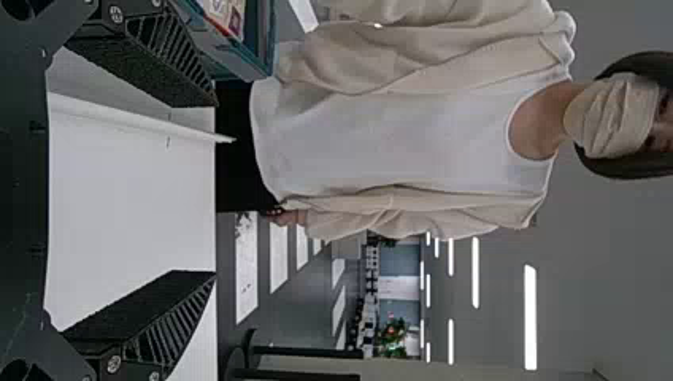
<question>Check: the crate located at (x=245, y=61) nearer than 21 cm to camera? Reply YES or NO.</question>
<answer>NO.</answer>
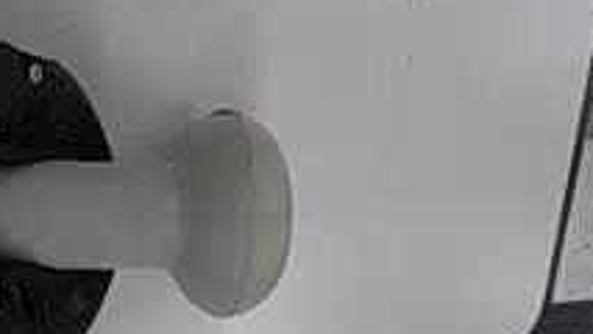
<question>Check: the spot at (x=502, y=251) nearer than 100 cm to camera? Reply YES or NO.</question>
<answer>YES.</answer>
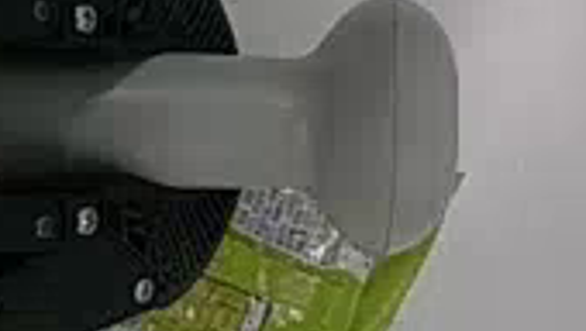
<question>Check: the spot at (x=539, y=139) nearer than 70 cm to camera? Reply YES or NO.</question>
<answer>YES.</answer>
